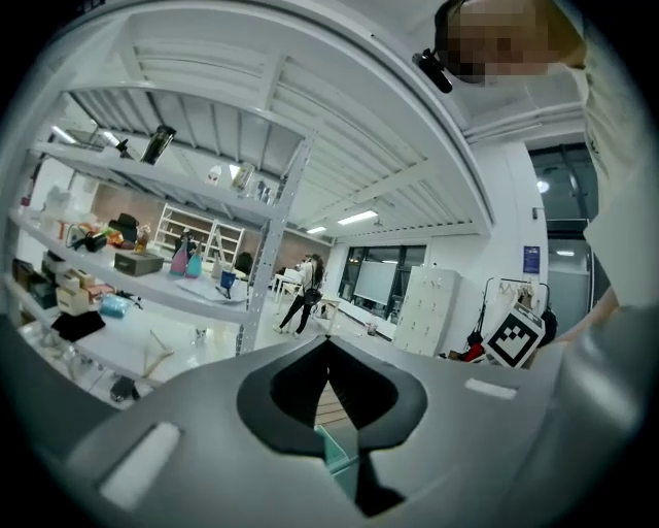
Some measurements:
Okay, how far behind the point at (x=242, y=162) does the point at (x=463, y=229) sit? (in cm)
162 centimeters.
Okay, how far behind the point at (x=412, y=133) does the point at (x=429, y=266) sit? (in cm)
204 centimeters.
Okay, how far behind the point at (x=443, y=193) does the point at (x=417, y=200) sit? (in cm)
41 centimeters.
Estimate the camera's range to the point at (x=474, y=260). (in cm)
233 centimeters.
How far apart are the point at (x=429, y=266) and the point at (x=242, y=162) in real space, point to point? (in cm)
369 centimeters.
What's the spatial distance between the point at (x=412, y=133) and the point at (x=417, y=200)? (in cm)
163 centimeters.
